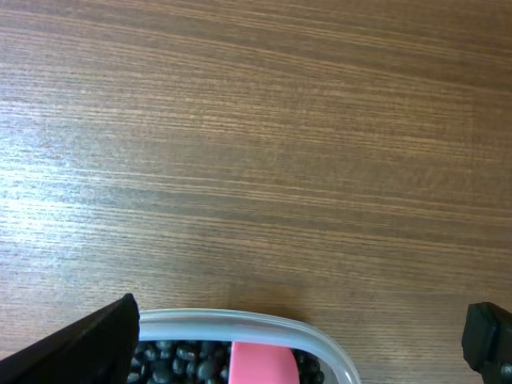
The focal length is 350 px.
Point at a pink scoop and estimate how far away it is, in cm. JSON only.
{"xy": [261, 363], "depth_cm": 17.1}
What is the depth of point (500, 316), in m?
0.08
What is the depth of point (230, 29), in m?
0.25
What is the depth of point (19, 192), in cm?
23.3
